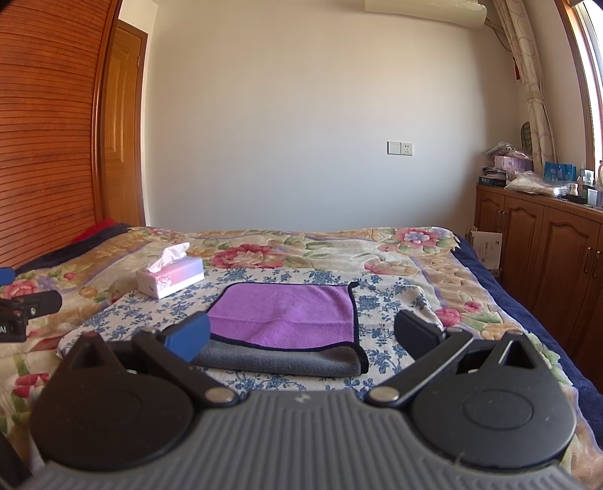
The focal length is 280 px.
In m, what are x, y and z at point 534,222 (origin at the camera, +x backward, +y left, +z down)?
(-0.920, -1.025, -0.111)

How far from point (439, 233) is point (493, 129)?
1.118 meters

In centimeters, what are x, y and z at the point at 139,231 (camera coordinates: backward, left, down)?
(-97.3, 65.0, -6.0)

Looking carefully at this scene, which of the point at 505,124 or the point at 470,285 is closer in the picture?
the point at 470,285

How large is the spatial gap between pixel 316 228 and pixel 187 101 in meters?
1.239

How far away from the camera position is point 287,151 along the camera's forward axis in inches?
63.94

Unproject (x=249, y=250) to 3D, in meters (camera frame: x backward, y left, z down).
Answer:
(-0.902, 0.174, 0.011)

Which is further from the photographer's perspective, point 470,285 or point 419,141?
point 419,141

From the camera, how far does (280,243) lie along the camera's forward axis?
0.953m

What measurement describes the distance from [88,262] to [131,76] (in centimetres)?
157.0

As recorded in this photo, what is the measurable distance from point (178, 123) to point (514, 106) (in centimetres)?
230.8

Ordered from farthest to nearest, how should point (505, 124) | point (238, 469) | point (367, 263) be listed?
point (505, 124) > point (367, 263) > point (238, 469)

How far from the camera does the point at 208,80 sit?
153.9cm

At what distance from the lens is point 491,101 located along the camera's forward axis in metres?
1.333

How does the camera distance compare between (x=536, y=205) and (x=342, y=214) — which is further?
(x=342, y=214)

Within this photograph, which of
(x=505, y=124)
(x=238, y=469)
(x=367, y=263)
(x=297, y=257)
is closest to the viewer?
(x=238, y=469)

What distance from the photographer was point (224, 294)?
1.771 ft

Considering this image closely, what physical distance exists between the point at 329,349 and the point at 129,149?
6.277 ft

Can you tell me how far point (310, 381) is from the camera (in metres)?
0.302

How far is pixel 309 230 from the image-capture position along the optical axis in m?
1.741

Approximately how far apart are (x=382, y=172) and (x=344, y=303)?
4.240 ft

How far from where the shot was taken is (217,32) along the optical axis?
4.696ft

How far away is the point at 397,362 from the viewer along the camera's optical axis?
1.070 ft
